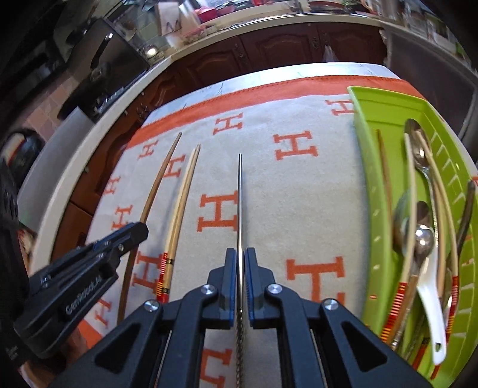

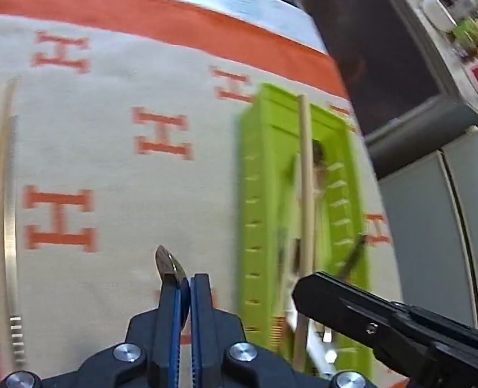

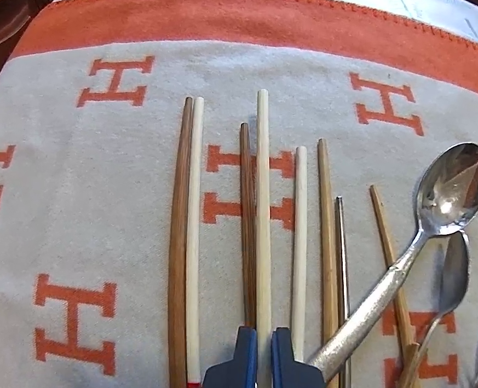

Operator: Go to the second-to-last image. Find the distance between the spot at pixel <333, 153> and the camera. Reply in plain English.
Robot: The range from the camera to the spot at pixel <333, 153> is 367 mm.
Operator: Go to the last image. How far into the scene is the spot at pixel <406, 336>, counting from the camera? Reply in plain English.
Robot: The image puts the spot at pixel <406, 336> at a depth of 137 mm.
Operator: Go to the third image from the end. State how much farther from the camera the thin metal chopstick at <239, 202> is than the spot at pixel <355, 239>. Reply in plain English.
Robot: The depth of the thin metal chopstick at <239, 202> exceeds that of the spot at pixel <355, 239> by 47 mm.
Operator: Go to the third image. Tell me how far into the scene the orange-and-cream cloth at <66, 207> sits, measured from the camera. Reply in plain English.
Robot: From the lens, the orange-and-cream cloth at <66, 207> is about 164 mm away.
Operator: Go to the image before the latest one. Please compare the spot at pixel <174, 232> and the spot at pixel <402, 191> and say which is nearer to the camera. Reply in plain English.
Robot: Between the spot at pixel <174, 232> and the spot at pixel <402, 191>, the one more in the foreground is the spot at pixel <174, 232>.
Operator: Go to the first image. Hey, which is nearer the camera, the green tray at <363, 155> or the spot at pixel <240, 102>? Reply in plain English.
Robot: Of the green tray at <363, 155> and the spot at pixel <240, 102>, the lower depth value goes to the green tray at <363, 155>.
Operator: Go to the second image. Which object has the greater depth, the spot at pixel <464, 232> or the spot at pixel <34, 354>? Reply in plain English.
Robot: Out of the spot at pixel <464, 232> and the spot at pixel <34, 354>, the one further from the camera is the spot at pixel <464, 232>.
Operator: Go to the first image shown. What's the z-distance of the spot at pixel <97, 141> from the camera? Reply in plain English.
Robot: From the look of it, the spot at pixel <97, 141> is 346 mm from the camera.
